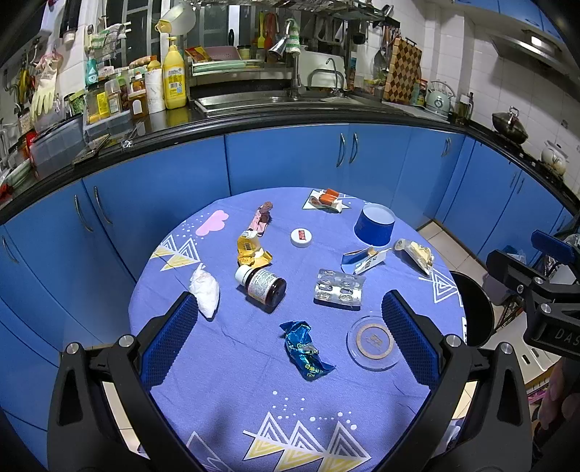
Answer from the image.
1. Does the camera see the orange packet near column 326, row 199 from a shorter distance than the yellow wrapper near column 251, row 250?
No.
2. camera to the blister pack near column 339, row 294 distance pls
(in cm) Reply in plain English.
About 33.0cm from the camera.
3. What's the straight distance from the spot at column 194, row 114 over to the brown pill bottle near column 264, row 285, in cm? Reply in plain English.
About 49.1cm, straight-line.
4. am i right that the white wad near column 205, row 291 is further from camera than the white cap near column 300, row 238
No.
5. What's the distance from my viewpoint to the spot at column 255, row 73, in cm? Reply in plain English.
82.7cm, roughly.
